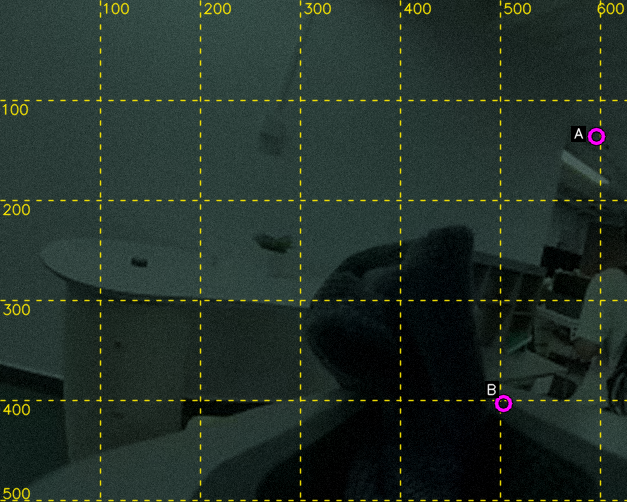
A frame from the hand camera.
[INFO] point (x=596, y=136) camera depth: 2.75 metres
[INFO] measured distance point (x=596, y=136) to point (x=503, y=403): 4.20 metres
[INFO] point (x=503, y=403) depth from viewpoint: 0.09 metres
